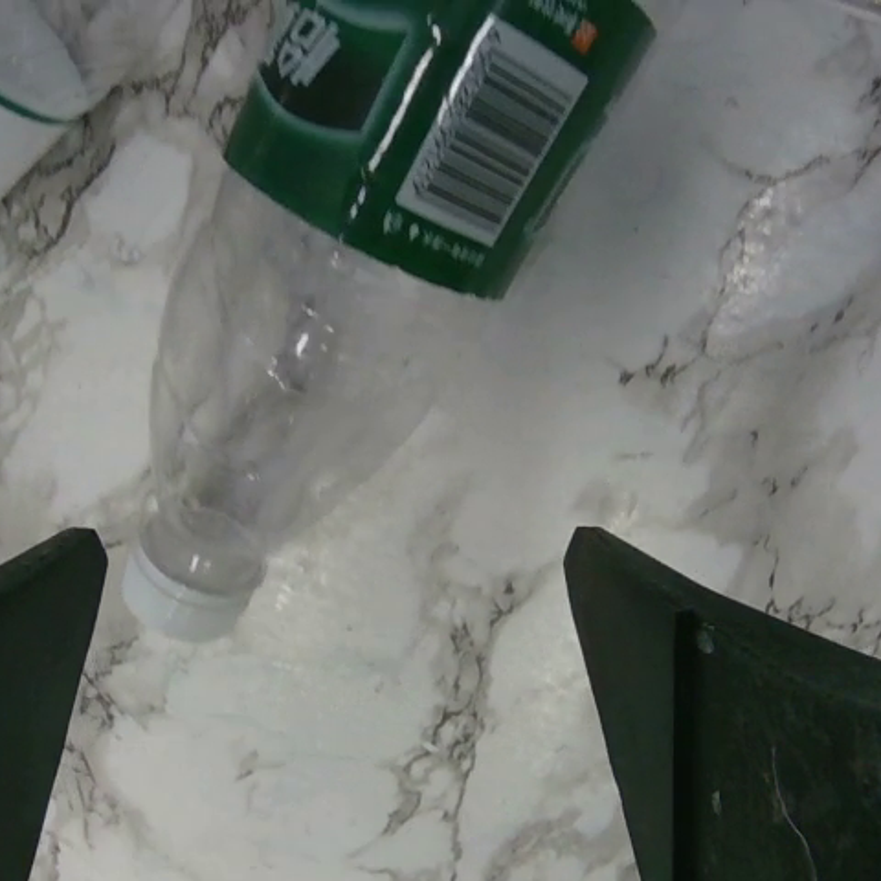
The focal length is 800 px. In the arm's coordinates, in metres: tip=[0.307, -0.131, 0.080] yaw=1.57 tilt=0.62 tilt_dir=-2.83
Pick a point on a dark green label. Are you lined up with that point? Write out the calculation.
Dark green label: pixel (375, 156)
Spot straight below the gripper: (391, 442)
Offset right in the image ≈ 0.008 m (measured parallel to the ground, though from here the point appears left of the landing spot)
Offset up in the image ≈ 0.068 m
Image right, in the arm's axes = (cos(yaw), sin(yaw)) = (cos(1.57), sin(1.57)) = (0.001, 1.000)
Image up, in the arm's axes = (-sin(yaw), cos(yaw)) = (-1.000, 0.001)
Move = offset right × image right + offset up × image up = 0.008 × (0.001, 1.000) + 0.068 × (-1.000, 0.001) = (-0.068, 0.008) m
Target = tip + move = (0.307, -0.131) + (-0.068, 0.008) = (0.239, -0.123) m
Length of the move = √((-0.068)² + 0.008²) = 0.068 m
Lined up (within 0.02 m)? 0.068 ≥ 0.02, so no
